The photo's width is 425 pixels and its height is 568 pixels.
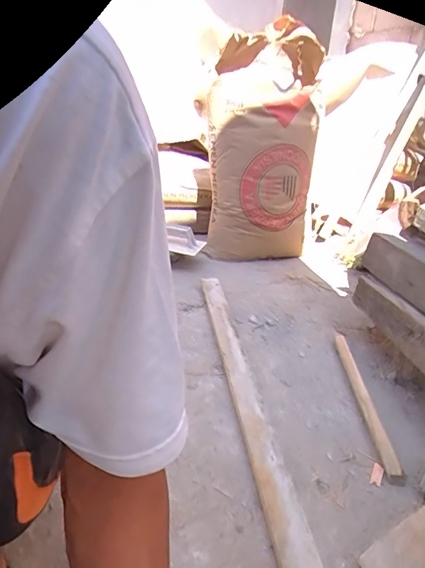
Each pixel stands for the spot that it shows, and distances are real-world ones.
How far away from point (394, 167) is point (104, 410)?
1.428 meters

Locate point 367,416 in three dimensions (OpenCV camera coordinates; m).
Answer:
(0.266, 0.228, 0.720)

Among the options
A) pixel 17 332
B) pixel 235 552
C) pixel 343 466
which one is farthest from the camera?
pixel 343 466

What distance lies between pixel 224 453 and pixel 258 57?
98.5 cm

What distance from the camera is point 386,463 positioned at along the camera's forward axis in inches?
25.46

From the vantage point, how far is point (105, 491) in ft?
1.085

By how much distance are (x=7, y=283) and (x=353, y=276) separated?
3.760 feet

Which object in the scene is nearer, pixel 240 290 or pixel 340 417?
pixel 340 417

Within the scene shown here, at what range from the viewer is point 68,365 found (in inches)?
9.02

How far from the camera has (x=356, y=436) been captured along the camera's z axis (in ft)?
2.300

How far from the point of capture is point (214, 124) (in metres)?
1.064

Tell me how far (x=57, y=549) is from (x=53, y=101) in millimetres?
547

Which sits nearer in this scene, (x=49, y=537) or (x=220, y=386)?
(x=49, y=537)

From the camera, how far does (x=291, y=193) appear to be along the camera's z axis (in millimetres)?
1149

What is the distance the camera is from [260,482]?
1.977ft

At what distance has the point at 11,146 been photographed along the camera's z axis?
0.162 meters

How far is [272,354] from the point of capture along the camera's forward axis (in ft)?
2.860

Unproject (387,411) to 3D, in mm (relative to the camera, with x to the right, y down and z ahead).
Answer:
(322, 233, 769)

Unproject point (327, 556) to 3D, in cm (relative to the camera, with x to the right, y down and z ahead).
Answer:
(15.0, 35.6, 54.8)

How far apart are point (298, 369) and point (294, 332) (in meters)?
0.118

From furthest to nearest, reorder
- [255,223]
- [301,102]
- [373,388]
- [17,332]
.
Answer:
[255,223]
[301,102]
[373,388]
[17,332]

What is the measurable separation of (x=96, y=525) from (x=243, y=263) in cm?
94.3

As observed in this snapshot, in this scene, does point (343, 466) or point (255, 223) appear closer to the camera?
point (343, 466)
